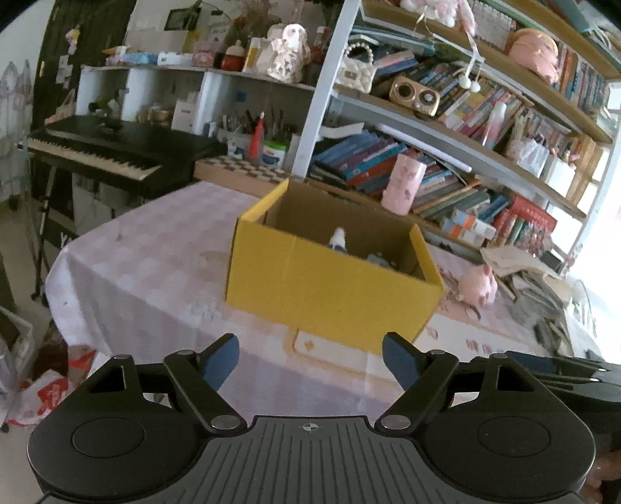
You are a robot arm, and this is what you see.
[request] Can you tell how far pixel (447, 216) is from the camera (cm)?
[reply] Estimated at 82.5 cm.
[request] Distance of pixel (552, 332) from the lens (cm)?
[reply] Depth: 52.1 cm.
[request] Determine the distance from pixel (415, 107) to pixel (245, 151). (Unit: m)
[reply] Looks like 0.576 m.
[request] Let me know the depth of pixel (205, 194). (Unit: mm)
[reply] Depth: 619 mm.
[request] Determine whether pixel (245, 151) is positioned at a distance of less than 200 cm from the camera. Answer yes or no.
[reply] Yes
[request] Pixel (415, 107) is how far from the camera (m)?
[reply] Depth: 0.665 m.
